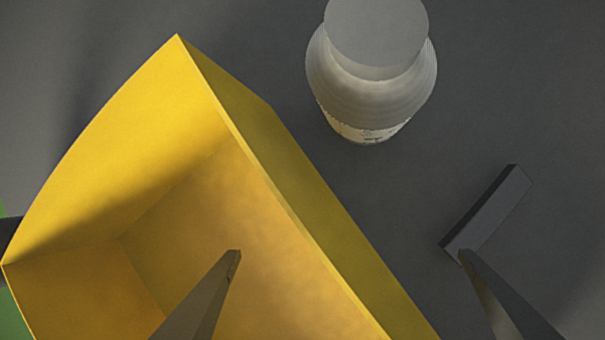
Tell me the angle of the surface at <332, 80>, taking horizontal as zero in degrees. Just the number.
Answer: 59
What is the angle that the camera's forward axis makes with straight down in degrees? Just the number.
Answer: 10
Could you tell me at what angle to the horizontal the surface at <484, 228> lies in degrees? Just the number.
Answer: 0
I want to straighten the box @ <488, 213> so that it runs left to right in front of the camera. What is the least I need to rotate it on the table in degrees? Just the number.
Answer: 45
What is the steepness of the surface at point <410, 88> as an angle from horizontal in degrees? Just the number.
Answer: 60
